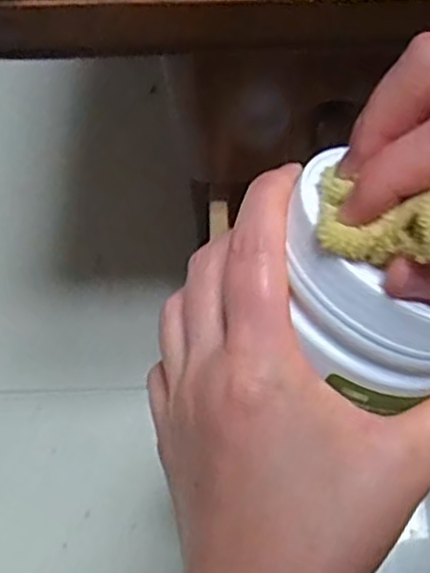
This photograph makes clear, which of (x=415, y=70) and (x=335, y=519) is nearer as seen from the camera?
(x=415, y=70)

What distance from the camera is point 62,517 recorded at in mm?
760

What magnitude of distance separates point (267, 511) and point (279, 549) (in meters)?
0.011

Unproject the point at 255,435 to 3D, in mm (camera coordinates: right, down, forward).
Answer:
(13, 45, 229)

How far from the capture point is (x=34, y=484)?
30.65 inches

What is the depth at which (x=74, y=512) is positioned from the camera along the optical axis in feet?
2.493

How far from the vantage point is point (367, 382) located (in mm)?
240

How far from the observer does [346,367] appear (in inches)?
9.40

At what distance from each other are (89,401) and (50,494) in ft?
0.306

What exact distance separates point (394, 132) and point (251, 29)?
21.2 cm

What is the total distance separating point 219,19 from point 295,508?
0.889 ft

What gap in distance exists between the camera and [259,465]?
22.8cm

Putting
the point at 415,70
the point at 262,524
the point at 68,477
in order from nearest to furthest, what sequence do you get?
the point at 415,70, the point at 262,524, the point at 68,477

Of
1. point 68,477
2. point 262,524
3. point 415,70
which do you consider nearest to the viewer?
point 415,70

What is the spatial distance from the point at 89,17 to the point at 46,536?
1.753 feet

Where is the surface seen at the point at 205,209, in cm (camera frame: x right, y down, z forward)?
(-0.8, -6.8, 63.4)

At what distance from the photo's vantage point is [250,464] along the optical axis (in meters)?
0.228

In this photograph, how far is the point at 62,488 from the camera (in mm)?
770

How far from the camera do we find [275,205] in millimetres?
244

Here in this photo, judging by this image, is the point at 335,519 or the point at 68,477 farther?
the point at 68,477

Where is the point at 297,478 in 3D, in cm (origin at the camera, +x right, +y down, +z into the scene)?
(2.6, 5.7, 22.8)
